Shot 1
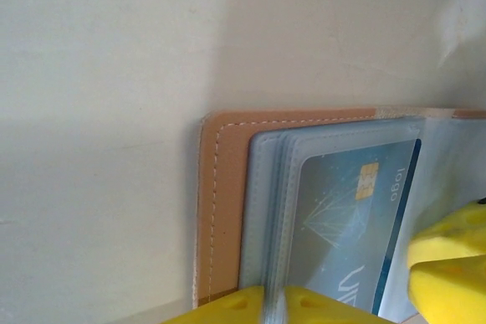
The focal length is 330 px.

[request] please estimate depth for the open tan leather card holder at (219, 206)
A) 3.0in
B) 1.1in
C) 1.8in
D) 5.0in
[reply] A
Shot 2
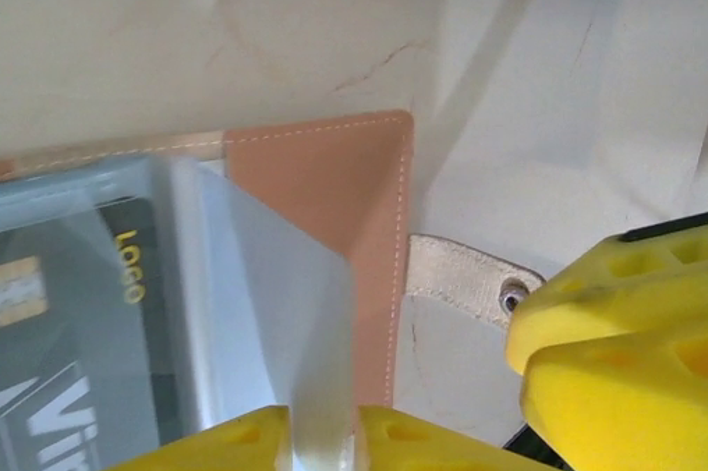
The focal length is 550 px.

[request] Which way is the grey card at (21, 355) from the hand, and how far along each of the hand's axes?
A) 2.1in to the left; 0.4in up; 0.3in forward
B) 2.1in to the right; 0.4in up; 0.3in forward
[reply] A
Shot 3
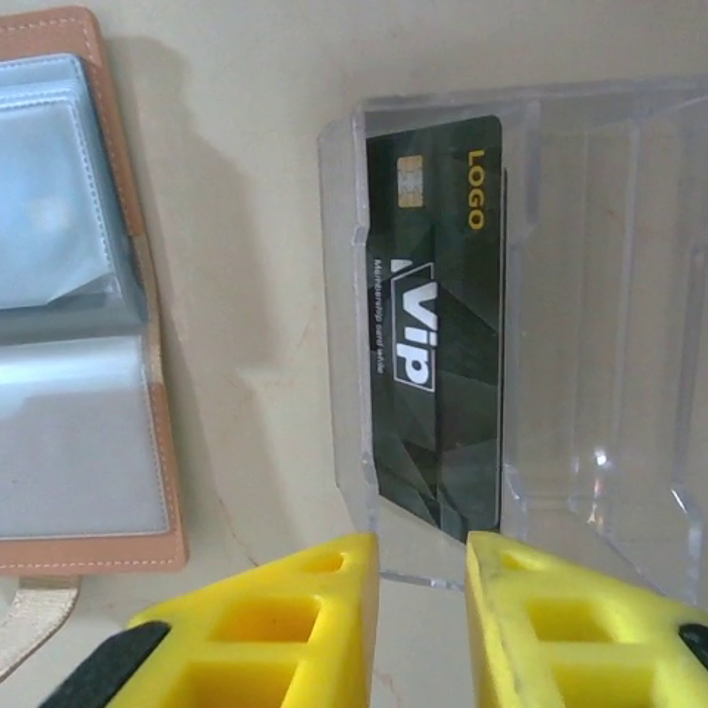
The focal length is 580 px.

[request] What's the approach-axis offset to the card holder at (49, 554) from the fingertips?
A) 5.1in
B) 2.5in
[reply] B
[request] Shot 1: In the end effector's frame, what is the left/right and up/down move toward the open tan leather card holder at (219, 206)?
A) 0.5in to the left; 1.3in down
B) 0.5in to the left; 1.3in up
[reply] B
